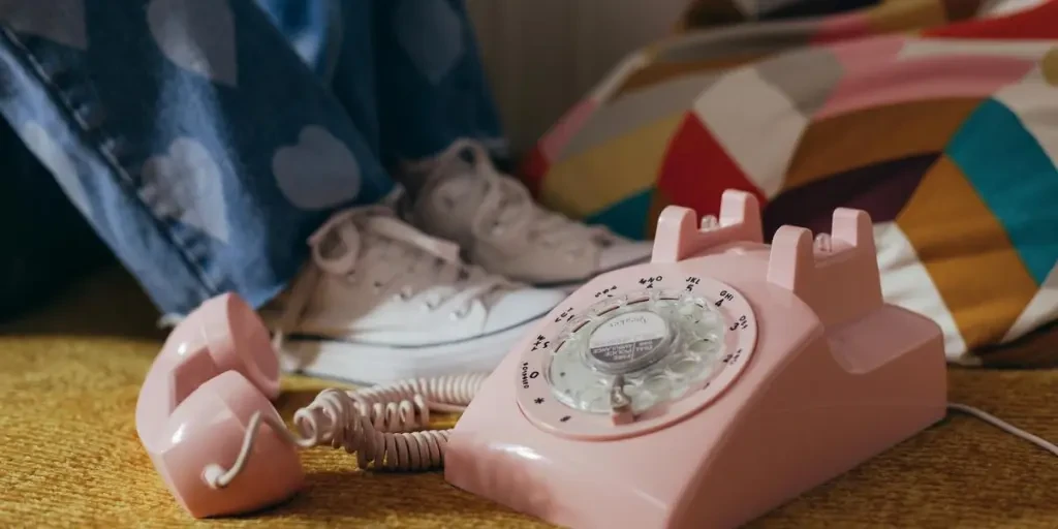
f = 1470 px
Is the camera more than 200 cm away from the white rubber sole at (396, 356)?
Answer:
No
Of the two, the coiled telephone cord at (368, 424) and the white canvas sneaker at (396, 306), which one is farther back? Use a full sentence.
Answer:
Comparing how far the coiled telephone cord at (368, 424) and the white canvas sneaker at (396, 306) are from the camera, the farther is the white canvas sneaker.
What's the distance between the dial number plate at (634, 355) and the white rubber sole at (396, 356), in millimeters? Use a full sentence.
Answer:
The straight-line distance between the dial number plate at (634, 355) and the white rubber sole at (396, 356) is 222 mm.
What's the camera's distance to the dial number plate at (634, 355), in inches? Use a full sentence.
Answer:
In camera coordinates, the dial number plate at (634, 355) has a depth of 24.5 in.
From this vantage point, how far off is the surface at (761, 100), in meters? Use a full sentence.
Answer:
The surface at (761, 100) has a depth from the camera of 0.919 m.
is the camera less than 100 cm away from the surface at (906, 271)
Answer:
Yes
